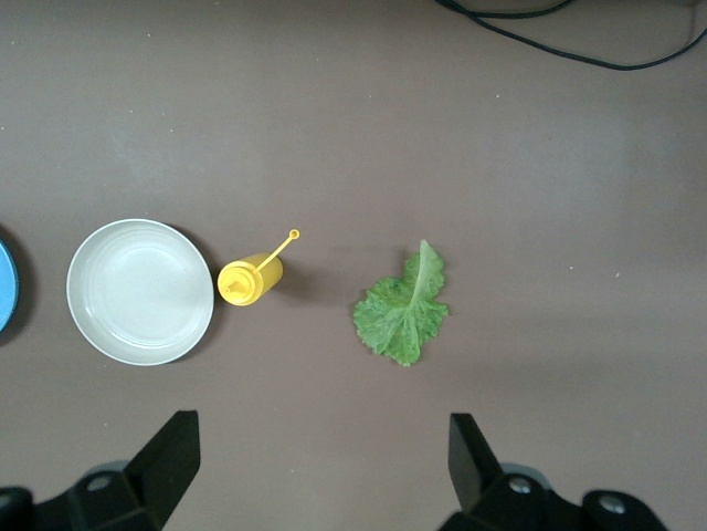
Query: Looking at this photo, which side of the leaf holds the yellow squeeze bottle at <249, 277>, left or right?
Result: left
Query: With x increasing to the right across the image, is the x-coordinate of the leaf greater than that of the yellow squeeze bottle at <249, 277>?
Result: yes
